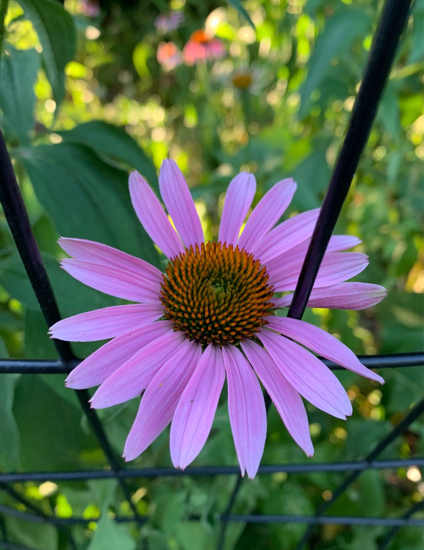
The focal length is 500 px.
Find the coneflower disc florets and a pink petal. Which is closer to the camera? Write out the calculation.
Coneflower disc florets: at (216, 293), depth ≈ 18.0 cm
Pink petal: at (245, 410), depth ≈ 14.2 cm
Depths: 14.2 < 18.0
Closer: pink petal
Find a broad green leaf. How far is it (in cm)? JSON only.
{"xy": [86, 197], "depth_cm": 20.2}
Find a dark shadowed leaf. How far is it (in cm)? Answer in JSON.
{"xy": [113, 146], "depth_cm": 22.4}
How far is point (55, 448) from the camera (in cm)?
22.5
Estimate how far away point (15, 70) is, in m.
0.21
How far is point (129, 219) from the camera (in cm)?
20.4
